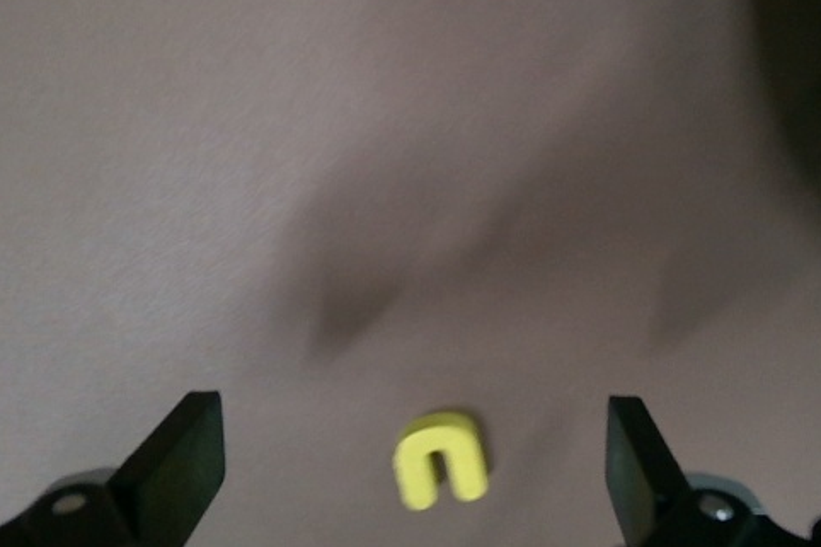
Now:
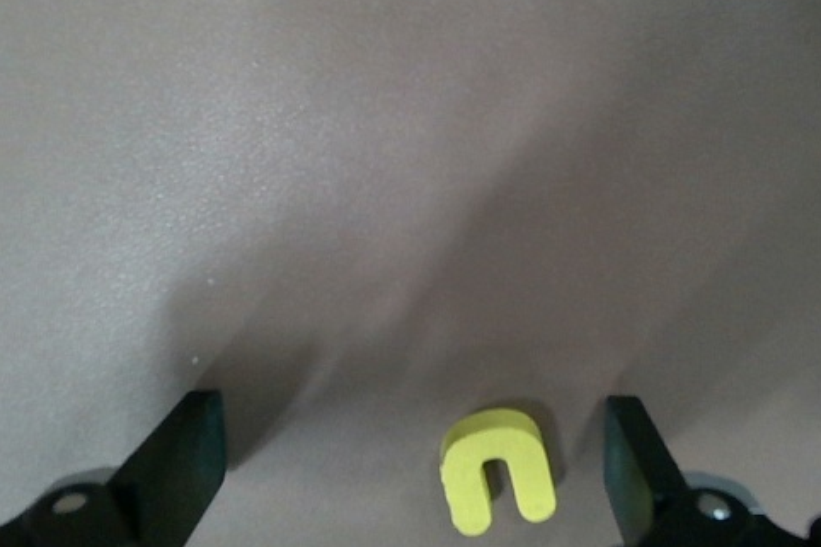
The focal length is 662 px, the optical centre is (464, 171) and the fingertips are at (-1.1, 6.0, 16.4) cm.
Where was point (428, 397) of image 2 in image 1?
[389, 402]
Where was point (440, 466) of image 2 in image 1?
[394, 455]
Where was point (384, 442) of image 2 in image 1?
[352, 436]
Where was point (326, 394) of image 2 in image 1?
[307, 397]
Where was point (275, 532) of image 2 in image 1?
[265, 504]
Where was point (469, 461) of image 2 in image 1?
[417, 452]
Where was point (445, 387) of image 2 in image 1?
[403, 394]
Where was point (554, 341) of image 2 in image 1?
[489, 361]
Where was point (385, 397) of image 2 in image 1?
[355, 401]
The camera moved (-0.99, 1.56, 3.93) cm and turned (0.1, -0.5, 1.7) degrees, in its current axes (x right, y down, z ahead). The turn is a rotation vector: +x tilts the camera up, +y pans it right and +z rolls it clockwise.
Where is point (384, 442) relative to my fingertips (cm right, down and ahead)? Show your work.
In image 1: (352, 436)
Lens distortion: small
Without the rotation = (352, 436) rotated by (-0.1, 0.5, -1.7) degrees = (366, 440)
Disparity in x = 366 - 384 = -18 px
Pixels from centre = 366 - 464 = -98 px
Depth = (focal length * move right - pixels from centre * move ahead) / disparity = (662 * (-0.99) - (-98) * 3.93) / (-18) = (-655.38 - (-385.14)) / (-18) = -270.24 / (-18) = 15.0 cm
Right of the camera = (x - centre x) * depth / focal length = (384 - 464) * 15.0 / 662 = -1.8 cm
Down from the camera = (y - centre y) * depth / focal length = (442 - 171) * 15.0 / 662 = 6.1 cm
From the fingertips = (right, down, depth) - fingertips = (-1.8, 6.1, 15.0) - (-1.1, 6.0, 16.4) = (-0.7, 0.1, -1.4) cm
Would closing now pinch that exact spot? yes
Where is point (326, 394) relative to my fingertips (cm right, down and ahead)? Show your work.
In image 1: (307, 397)
Lens distortion: small
Without the rotation = (307, 397) rotated by (-0.1, 0.5, -1.7) degrees = (320, 402)
Disparity in y = 402 - 394 = 8 px, too small to triangulate
Depth by eye ~ 14.6 cm
Right of the camera = (x - centre x) * depth / focal length = (326 - 464) * 14.6 / 662 = -3.0 cm
Down from the camera = (y - centre y) * depth / focal length = (394 - 171) * 14.6 / 662 = 4.9 cm
From the fingertips = (right, down, depth) - fingertips = (-3.0, 4.9, 14.6) - (-1.1, 6.0, 16.4) = (-1.9, -1.1, -1.8) cm
Would closing now pinch that exact spot? maybe
